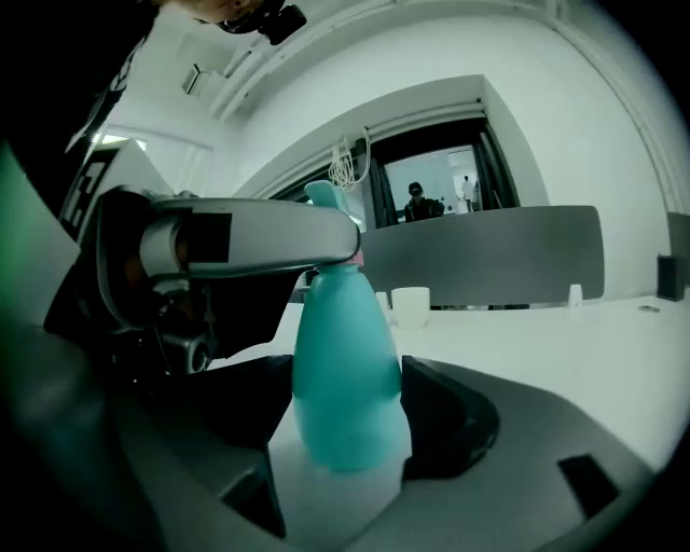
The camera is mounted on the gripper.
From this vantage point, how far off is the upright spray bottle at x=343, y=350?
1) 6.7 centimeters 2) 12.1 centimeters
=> 1) 6.7 centimeters
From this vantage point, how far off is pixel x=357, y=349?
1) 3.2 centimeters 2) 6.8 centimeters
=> 2) 6.8 centimeters
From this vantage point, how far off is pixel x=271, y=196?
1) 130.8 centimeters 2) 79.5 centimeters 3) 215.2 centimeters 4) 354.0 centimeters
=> 1) 130.8 centimeters
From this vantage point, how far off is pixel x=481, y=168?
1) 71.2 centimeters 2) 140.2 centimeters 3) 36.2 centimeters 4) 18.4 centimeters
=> 1) 71.2 centimeters
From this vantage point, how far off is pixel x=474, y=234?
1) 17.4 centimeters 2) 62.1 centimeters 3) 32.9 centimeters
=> 3) 32.9 centimeters
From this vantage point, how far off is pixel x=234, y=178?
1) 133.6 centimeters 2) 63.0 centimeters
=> 1) 133.6 centimeters
